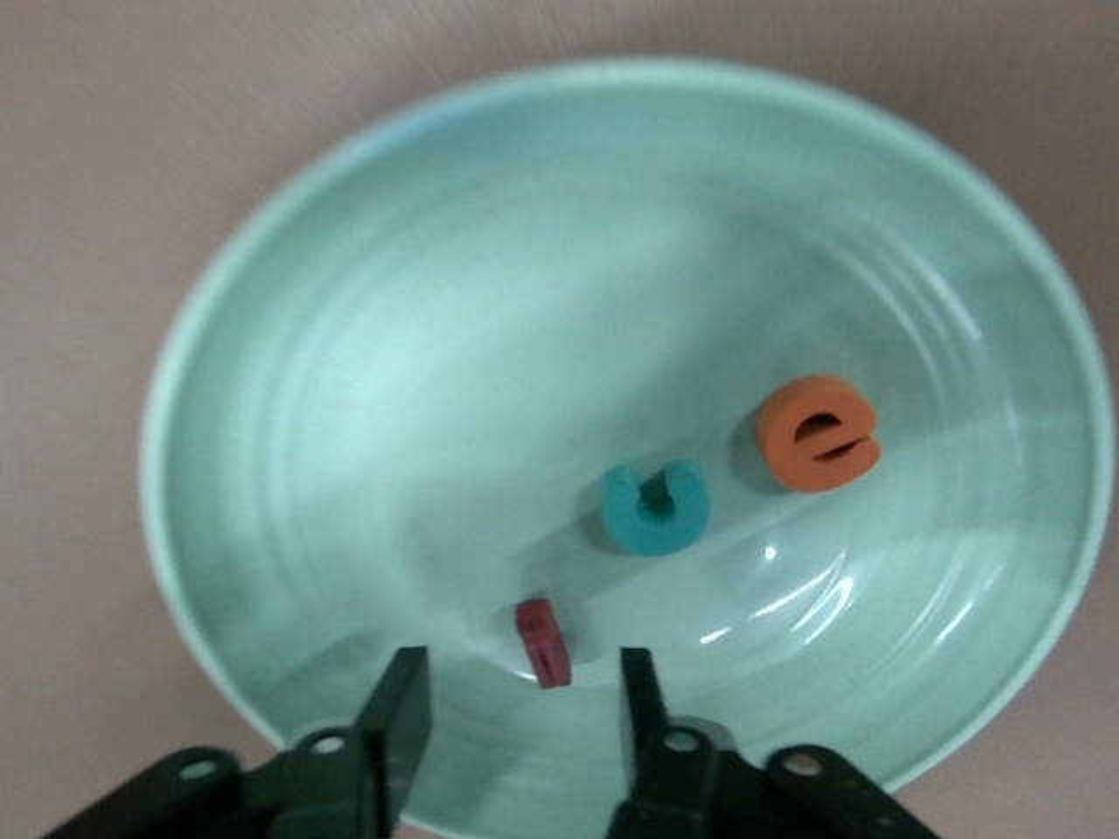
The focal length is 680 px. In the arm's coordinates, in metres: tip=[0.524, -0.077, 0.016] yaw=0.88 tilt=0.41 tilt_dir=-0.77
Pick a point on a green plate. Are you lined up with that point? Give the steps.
Green plate: pixel (556, 275)
Spot straight below the gripper: (525, 656)
Error right in the image ≈ 0.010 m
Error up in the image ≈ 0.095 m
Image right, in the arm's axes = (cos(yaw), sin(yaw)) = (cos(0.88), sin(0.88)) = (0.637, 0.771)
Image up, in the arm's axes = (-sin(yaw), cos(yaw)) = (-0.771, 0.637)
Move = error right * image right + error up * image up = 0.010 * (0.637, 0.771) + 0.095 * (-0.771, 0.637) = (-0.067, 0.068) m
Target = tip + move = (0.524, -0.077) + (-0.067, 0.068) = (0.457, -0.009) m
Length of the move = sqrt((-0.067)^2 + 0.068^2) = 0.095 m
Lined up (within 0.02 m)? 0.095 >= 0.02, so no
